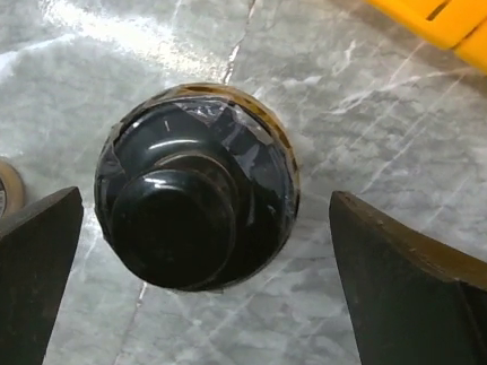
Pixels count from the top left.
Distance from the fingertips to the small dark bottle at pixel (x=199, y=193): 6.5 cm.
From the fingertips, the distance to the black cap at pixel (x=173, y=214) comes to 6.3 cm.
